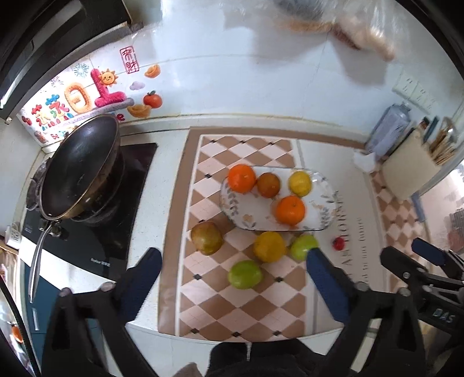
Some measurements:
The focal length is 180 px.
**Question:** Is the yellow fruit @ (269, 248) narrow enough to grasp if the fingers open to 3 cm? (Y/N)
**Answer:** N.

**Question:** Based on the image, is the brownish fruit @ (206, 237) more than 8.6 cm across? (Y/N)
**Answer:** N.

**Question:** In the picture, does the path from the green fruit @ (245, 274) to the floral plate @ (250, 211) go down or up?
**Answer:** up

